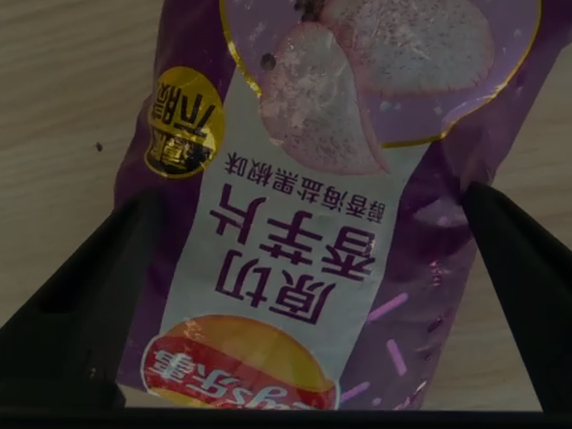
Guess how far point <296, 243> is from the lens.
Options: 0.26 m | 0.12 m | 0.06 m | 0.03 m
0.12 m
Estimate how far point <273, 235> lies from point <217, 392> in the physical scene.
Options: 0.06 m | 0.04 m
0.06 m
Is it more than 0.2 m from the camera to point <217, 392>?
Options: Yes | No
No
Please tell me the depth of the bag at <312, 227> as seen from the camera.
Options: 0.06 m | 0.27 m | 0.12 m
0.12 m
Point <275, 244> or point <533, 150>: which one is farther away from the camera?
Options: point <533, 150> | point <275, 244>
point <533, 150>
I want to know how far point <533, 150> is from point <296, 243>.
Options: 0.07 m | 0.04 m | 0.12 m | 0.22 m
0.12 m
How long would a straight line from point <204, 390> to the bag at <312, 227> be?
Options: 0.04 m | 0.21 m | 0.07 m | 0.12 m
0.07 m
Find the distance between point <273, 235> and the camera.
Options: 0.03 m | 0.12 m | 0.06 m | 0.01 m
0.12 m
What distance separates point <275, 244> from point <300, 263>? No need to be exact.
0.01 m.
